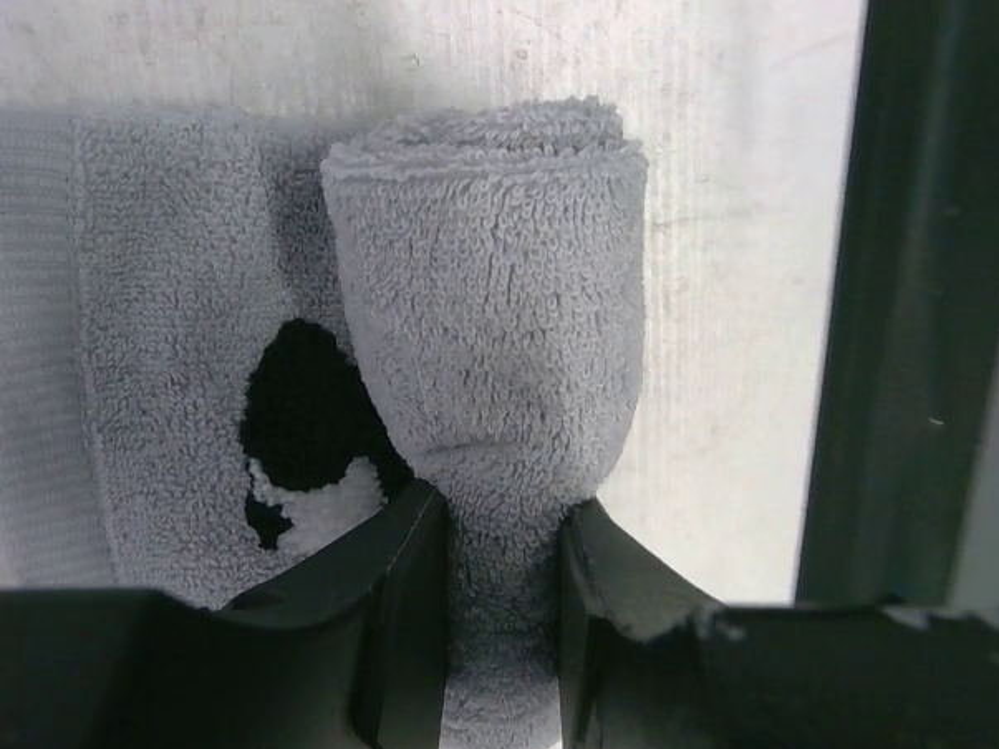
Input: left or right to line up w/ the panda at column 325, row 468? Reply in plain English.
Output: For alignment with the panda at column 325, row 468, the direction of travel is left.
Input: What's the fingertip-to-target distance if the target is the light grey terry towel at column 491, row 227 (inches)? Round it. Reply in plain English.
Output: From the fingertips, the distance to the light grey terry towel at column 491, row 227 comes to 3 in.
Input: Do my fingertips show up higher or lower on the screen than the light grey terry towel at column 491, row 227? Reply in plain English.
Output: In the photo, the fingertips appear lower than the light grey terry towel at column 491, row 227.
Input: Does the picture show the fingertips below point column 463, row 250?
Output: Yes.
